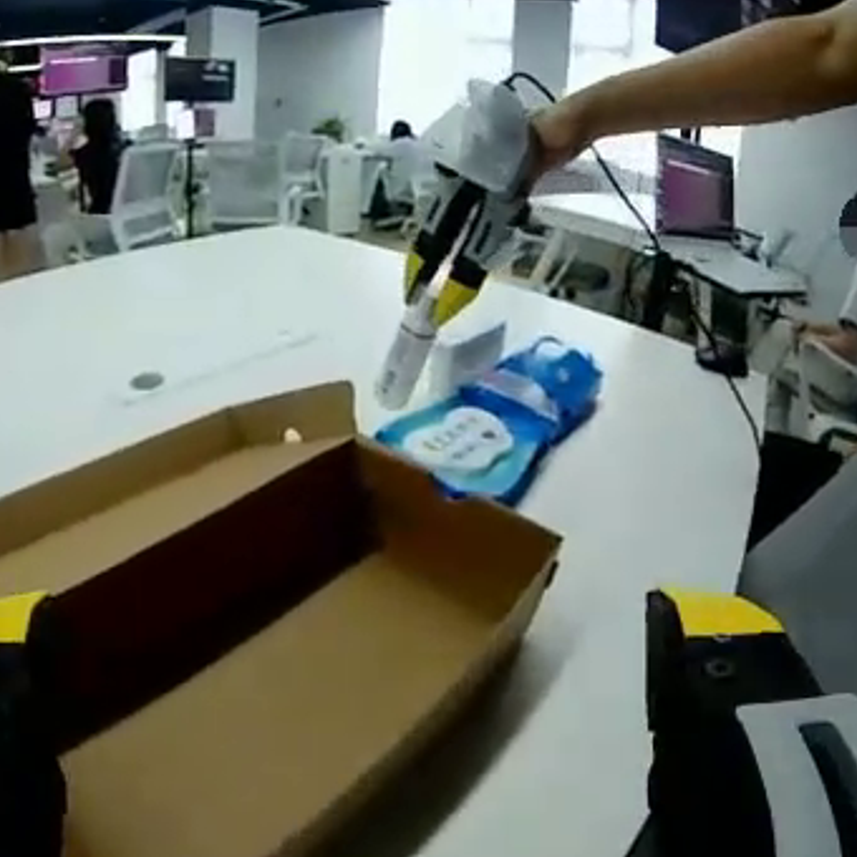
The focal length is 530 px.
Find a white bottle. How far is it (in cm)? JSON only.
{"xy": [414, 344], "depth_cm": 45.9}
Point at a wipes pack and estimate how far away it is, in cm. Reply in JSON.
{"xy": [480, 439], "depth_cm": 45.2}
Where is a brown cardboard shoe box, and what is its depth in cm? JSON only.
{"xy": [283, 611], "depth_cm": 31.3}
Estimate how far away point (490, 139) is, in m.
0.336
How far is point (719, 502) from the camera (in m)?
0.416
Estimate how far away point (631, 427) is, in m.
0.539
